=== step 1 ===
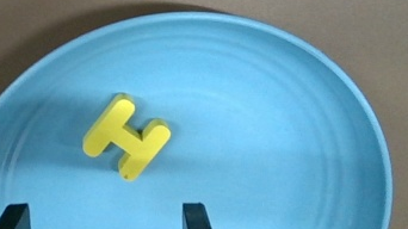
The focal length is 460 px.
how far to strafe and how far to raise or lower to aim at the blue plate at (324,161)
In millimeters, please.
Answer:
101 mm to the right and 3 mm up
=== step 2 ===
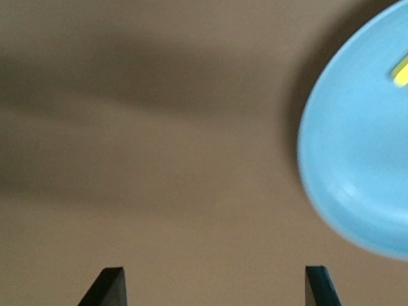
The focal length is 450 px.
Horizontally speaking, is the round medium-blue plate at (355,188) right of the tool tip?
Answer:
yes
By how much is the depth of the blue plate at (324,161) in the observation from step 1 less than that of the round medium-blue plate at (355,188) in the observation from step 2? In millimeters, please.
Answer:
83 mm
